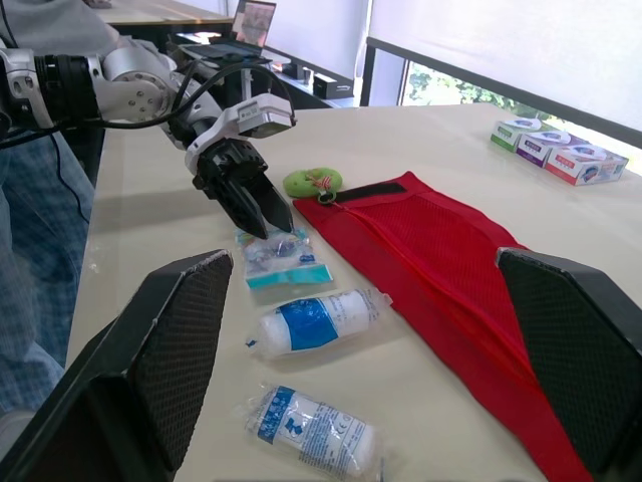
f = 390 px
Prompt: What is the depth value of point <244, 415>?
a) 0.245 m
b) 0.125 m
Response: a

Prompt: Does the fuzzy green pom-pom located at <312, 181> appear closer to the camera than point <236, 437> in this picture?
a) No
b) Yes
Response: a

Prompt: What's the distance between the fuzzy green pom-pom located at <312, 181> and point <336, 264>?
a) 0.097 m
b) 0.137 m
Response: b

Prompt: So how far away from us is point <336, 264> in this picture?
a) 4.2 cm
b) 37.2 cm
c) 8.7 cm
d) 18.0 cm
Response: b

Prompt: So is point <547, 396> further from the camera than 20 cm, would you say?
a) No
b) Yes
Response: a

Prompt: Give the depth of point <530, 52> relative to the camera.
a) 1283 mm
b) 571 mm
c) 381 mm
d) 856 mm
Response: d

